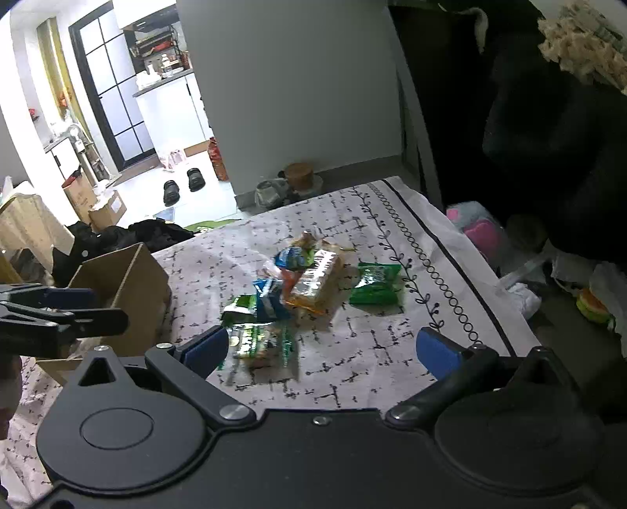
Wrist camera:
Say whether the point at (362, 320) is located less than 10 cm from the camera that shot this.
No
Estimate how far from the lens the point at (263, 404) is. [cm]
26.7 cm
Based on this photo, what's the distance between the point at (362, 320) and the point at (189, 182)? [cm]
178.4 cm
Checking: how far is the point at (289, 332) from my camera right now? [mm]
329 mm
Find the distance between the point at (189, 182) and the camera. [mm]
1738 mm
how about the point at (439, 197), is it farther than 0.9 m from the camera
No
